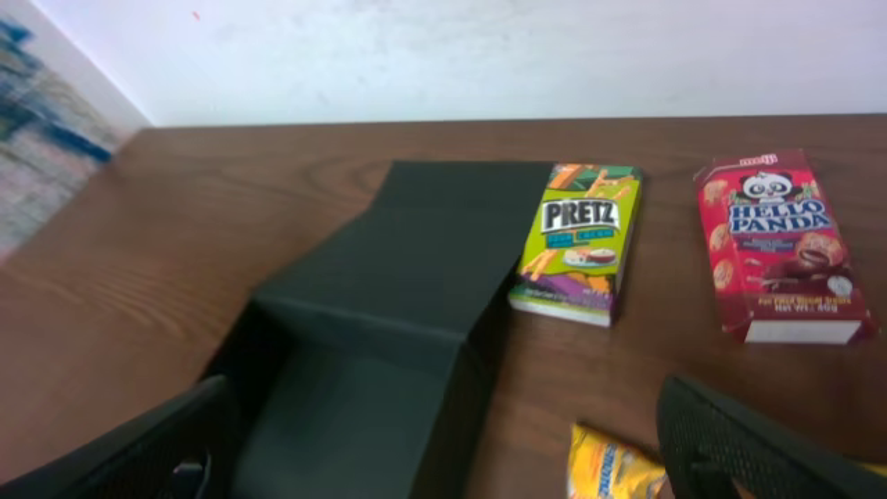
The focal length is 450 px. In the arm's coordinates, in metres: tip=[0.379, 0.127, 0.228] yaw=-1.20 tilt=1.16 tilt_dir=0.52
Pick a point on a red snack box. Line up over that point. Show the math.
Red snack box: pixel (786, 289)
Going straight down, the gripper lands: below the image
Gap right in the image ≈ 0.158 m
Gap up in the image ≈ 0.127 m
Image right, in the arm's axes = (cos(yaw), sin(yaw)) = (cos(-1.20), sin(-1.20)) = (0.362, -0.932)
Image up, in the arm's axes = (-sin(yaw), cos(yaw)) = (0.932, 0.362)
Move = gap right × image right + gap up × image up = 0.158 × (0.362, -0.932) + 0.127 × (0.932, 0.362) = (0.176, -0.101) m
Target = tip + move = (0.379, 0.127) + (0.176, -0.101) = (0.555, 0.026) m
Distance to move = √(0.176² + (-0.101)²) = 0.203 m
Lined up before the move (within 0.02 m)? 0.203 ≥ 0.02, so no
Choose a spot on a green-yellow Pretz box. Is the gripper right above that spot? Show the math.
Green-yellow Pretz box: pixel (571, 265)
Going straight down, the gripper lands: below the image
Gap right in the image ≈ 0.035 m
Gap up in the image ≈ 0.185 m
Image right, in the arm's axes = (cos(yaw), sin(yaw)) = (cos(-1.20), sin(-1.20)) = (0.362, -0.932)
Image up, in the arm's axes = (-sin(yaw), cos(yaw)) = (0.932, 0.362)
Move = gap right × image right + gap up × image up = 0.035 × (0.362, -0.932) + 0.185 × (0.932, 0.362) = (0.185, 0.034) m
Target = tip + move = (0.379, 0.127) + (0.185, 0.034) = (0.564, 0.161) m
Distance to move = √(0.185² + 0.034²) = 0.188 m
Lined up (within 0.02 m)? 0.188 ≥ 0.02, so no
